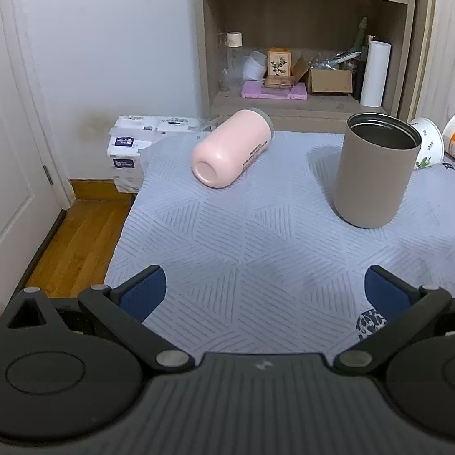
A tool is carried from the taupe metal-lined cup at 378,169 straight over to the pink cup at 232,149. Does it head left or right in the picture? Answer: Left.
One person says the taupe metal-lined cup at 378,169 is left of the pink cup at 232,149 in the camera view; another says right. Which word did the mistaken person use: left or right? Answer: Left.
